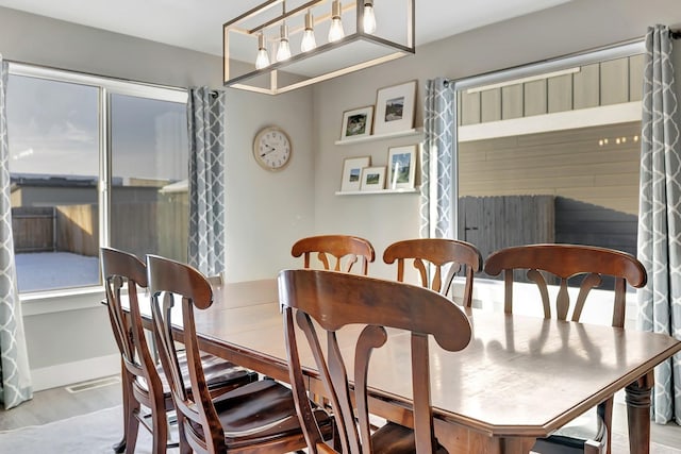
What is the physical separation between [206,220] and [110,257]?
2.11 metres

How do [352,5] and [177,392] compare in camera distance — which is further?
[352,5]

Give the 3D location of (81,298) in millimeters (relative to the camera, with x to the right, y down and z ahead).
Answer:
(-1739, 479, 3496)

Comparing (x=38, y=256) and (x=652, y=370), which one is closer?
(x=652, y=370)

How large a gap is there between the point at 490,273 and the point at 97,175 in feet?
9.35

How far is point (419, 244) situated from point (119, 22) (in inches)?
98.2

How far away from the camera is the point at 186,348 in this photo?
141 centimetres

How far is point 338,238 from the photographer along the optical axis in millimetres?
2689

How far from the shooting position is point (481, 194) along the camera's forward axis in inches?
148

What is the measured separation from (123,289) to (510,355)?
299cm

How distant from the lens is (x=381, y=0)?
3025 mm

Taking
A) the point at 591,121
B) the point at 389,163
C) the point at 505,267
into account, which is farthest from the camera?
the point at 389,163

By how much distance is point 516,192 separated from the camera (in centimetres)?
359

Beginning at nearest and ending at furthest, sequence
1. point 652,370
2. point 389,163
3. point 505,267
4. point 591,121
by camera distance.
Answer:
point 652,370, point 505,267, point 591,121, point 389,163

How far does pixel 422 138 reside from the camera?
154 inches

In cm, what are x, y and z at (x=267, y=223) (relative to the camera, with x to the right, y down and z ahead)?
(-63, -3, 449)

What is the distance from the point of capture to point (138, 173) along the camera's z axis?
12.6 feet

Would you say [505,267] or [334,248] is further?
[334,248]

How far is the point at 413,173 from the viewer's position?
3.96m

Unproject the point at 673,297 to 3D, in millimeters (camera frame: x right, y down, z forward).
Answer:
(1734, 366, 2717)

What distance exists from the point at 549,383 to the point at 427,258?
3.75 feet

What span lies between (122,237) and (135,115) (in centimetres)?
90

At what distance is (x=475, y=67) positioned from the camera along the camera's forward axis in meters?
3.56
